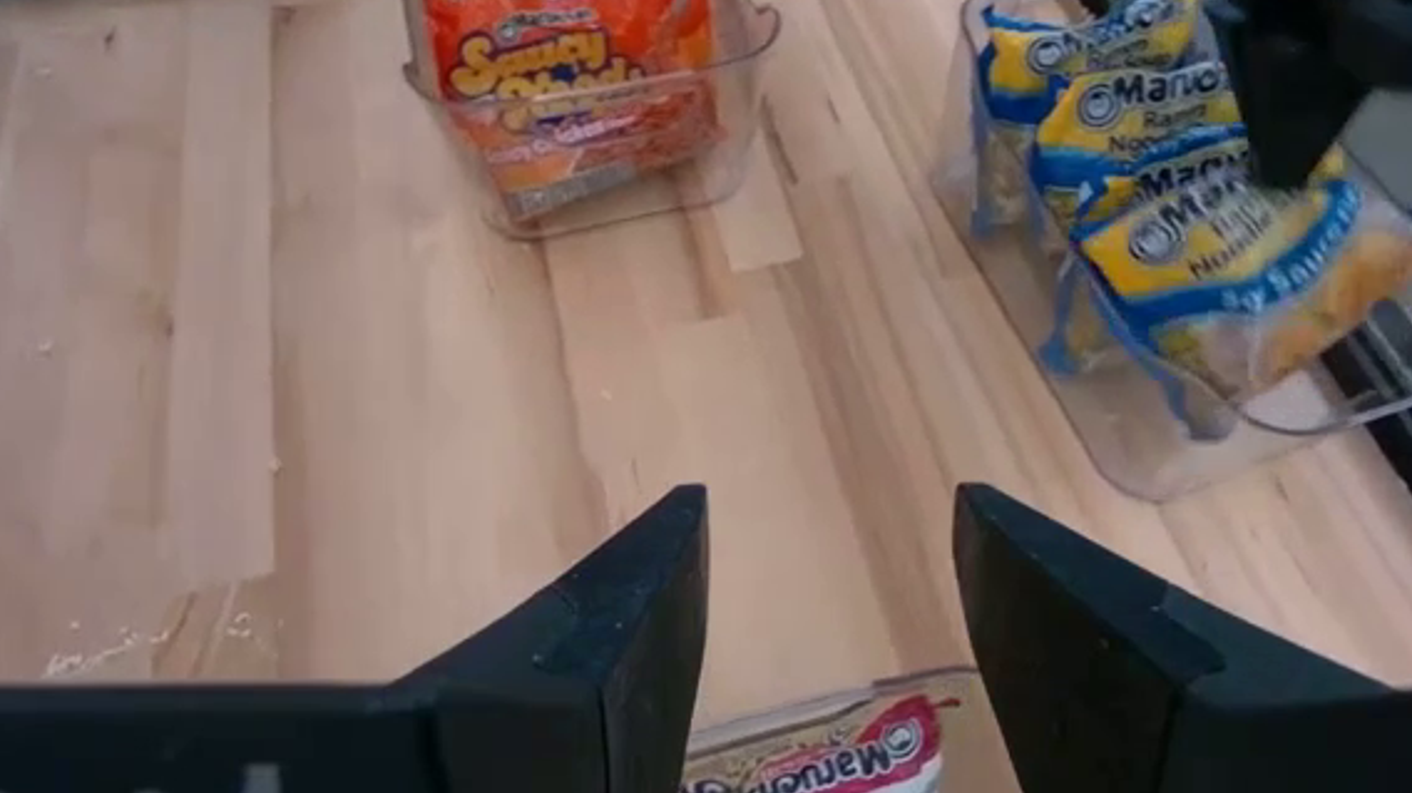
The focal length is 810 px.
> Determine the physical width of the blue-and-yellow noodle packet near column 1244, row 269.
Close to 8.3cm.
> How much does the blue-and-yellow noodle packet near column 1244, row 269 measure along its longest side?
It comes to about 12.8cm.
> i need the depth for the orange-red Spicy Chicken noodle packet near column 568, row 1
It's 38.4cm away.
